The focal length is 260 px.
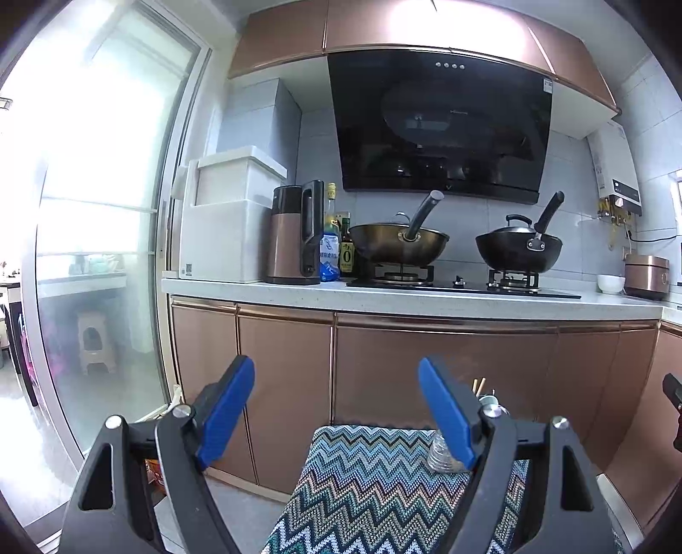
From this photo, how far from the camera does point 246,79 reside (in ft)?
2.650

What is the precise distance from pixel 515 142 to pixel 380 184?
593mm

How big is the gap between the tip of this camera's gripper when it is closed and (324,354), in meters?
0.491

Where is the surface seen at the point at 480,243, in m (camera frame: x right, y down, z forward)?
(0.469, -0.143, 0.763)

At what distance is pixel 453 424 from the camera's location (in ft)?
0.249

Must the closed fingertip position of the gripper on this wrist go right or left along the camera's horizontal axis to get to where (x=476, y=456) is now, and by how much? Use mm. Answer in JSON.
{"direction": "right", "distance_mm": 42}

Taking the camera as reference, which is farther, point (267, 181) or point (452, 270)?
point (452, 270)

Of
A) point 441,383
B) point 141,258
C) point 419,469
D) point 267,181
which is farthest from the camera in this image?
point 141,258

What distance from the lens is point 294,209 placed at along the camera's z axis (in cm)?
64.4

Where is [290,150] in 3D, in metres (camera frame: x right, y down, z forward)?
(-0.217, -0.624, 1.068)

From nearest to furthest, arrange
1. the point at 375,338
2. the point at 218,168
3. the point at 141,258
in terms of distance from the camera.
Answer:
the point at 375,338, the point at 218,168, the point at 141,258

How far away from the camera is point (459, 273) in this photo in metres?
1.063

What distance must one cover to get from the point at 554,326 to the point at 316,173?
3.698 ft

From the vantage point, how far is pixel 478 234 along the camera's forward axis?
1028 mm

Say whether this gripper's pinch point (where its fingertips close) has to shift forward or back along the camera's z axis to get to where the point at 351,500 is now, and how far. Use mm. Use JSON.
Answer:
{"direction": "forward", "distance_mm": 217}

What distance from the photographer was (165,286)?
695 millimetres

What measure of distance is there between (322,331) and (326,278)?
0.797ft

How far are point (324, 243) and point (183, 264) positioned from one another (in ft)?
1.457

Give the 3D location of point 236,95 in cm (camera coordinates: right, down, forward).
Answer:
(-44.8, -84.6, 86.7)

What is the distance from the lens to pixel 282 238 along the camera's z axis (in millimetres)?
652

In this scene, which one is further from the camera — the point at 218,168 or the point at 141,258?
the point at 141,258

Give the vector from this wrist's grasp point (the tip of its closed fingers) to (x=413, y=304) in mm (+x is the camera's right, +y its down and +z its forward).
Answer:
(161, 3, 413)

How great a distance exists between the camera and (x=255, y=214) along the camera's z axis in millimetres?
654

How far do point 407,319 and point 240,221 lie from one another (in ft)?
1.546

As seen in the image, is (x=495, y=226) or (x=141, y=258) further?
(x=495, y=226)

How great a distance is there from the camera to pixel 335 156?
44.56 inches

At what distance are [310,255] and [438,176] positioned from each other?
707 millimetres
